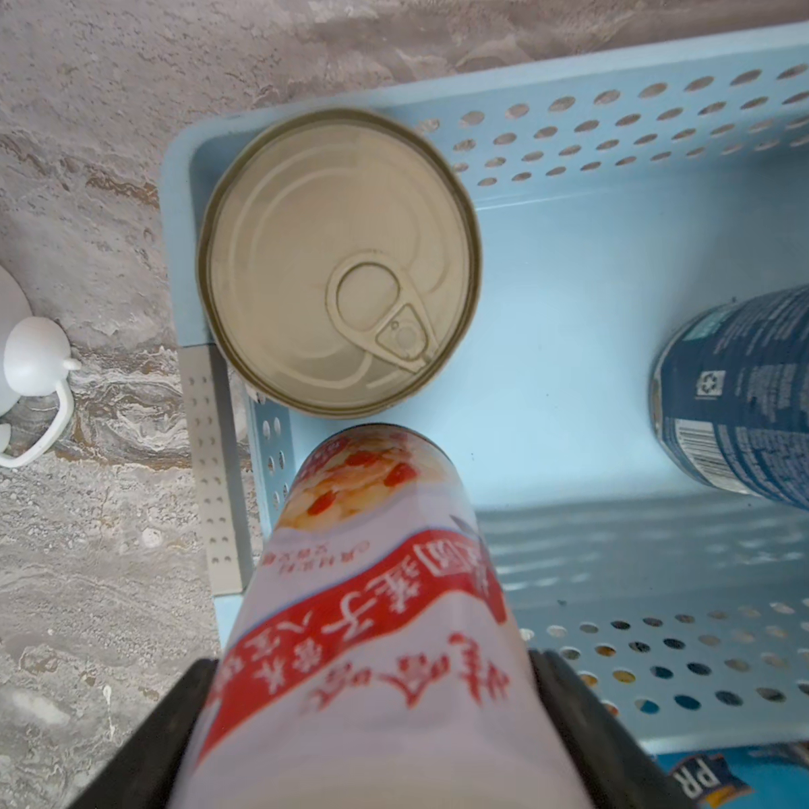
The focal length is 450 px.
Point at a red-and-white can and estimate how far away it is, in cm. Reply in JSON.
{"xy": [375, 700], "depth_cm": 5.9}
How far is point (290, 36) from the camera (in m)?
0.22
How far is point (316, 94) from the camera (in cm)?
22.0
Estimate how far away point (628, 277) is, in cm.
21.8
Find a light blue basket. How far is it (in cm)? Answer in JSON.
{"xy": [690, 175], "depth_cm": 21.2}
